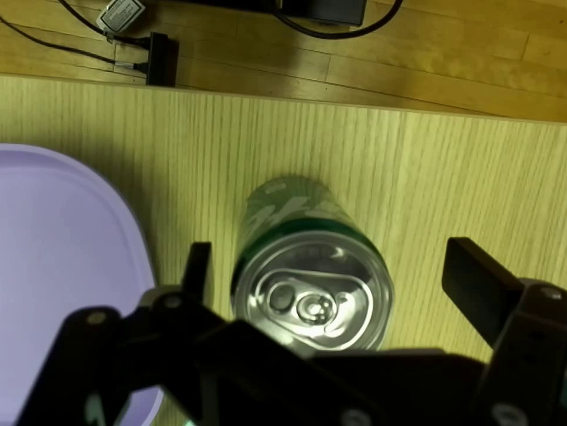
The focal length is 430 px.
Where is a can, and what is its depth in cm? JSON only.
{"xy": [310, 284], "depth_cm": 14.5}
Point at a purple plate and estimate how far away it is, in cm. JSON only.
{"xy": [6, 247], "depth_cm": 24.2}
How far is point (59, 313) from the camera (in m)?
0.252
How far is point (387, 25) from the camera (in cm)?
90.0
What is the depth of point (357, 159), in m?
0.233
